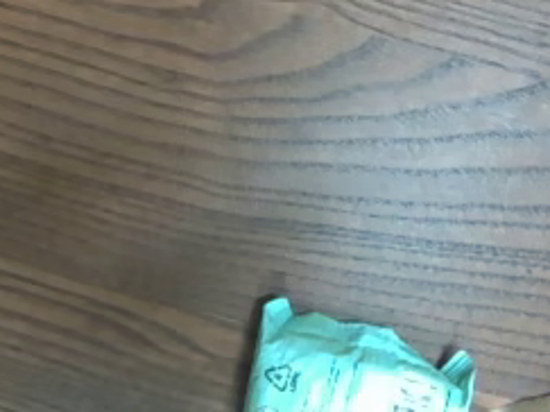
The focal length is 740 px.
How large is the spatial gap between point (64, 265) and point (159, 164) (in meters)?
0.054

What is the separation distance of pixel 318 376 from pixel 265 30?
129 mm

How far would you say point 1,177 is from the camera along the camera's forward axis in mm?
276

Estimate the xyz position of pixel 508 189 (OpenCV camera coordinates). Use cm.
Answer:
(8.6, -0.7, 28.8)

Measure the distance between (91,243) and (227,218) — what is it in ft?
0.175

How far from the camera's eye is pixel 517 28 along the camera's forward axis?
0.938 feet

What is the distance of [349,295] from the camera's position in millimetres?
287

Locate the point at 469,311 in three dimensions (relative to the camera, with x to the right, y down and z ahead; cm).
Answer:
(7.2, 3.9, 29.0)

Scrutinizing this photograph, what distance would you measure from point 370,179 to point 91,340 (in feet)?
0.405

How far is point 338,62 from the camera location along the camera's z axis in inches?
11.11

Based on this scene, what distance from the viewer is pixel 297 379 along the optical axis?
26.4cm

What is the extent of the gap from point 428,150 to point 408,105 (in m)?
0.019

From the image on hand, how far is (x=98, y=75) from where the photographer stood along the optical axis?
0.277 m

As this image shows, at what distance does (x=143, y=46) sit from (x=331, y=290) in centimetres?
11.8

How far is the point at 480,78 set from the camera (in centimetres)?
28.6

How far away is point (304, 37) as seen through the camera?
0.922ft

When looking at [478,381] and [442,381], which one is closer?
[442,381]

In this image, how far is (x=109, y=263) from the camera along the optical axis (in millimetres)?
280

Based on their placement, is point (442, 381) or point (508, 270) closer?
point (442, 381)

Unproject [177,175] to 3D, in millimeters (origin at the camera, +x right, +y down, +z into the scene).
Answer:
(-38, -12, 280)
